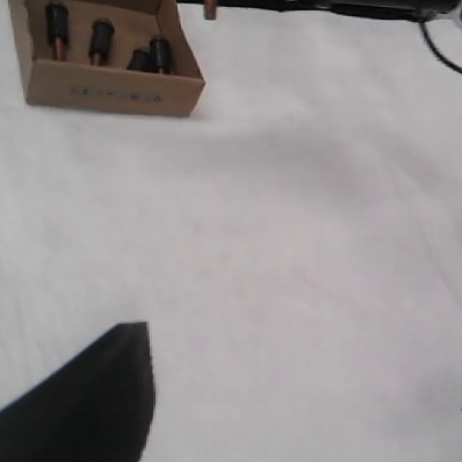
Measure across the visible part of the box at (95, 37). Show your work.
Physical size ~ 15.4 cm
Edges: (14, 37), (185, 37)
Size in pixels = 185 - 14 = 171 px
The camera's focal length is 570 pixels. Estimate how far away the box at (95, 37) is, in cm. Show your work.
Distance from the camera = focal length * physical size / size in pixels = 570 * 15.4 / 171 = 51.3 cm
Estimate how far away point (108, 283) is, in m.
0.43
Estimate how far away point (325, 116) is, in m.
0.67
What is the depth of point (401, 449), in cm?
47.3
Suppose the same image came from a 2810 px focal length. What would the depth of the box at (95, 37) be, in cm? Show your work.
Distance from the camera = focal length * physical size / size in pixels = 2810 * 15.4 / 171 = 253.1 cm
